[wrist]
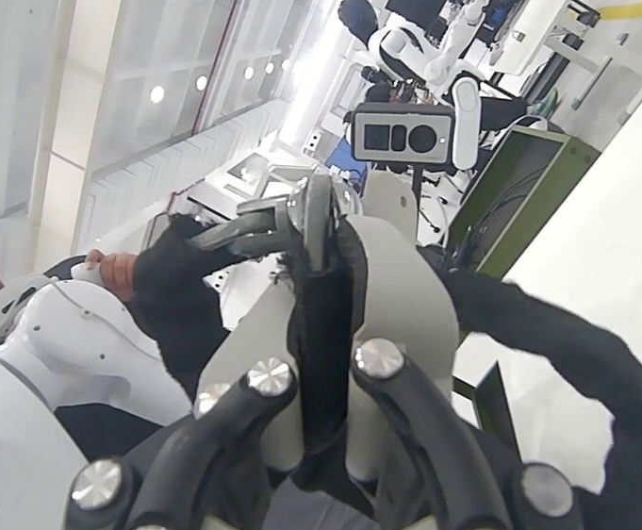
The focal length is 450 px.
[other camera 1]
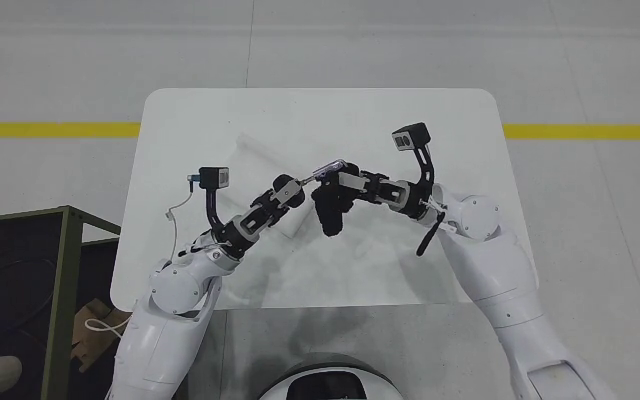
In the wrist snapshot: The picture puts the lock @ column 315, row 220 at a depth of 11 centimeters.
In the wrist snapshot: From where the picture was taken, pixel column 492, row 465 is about 8 centimeters away.
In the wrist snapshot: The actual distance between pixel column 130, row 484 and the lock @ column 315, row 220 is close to 7 centimeters.
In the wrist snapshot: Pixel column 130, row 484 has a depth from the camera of 7 centimeters.
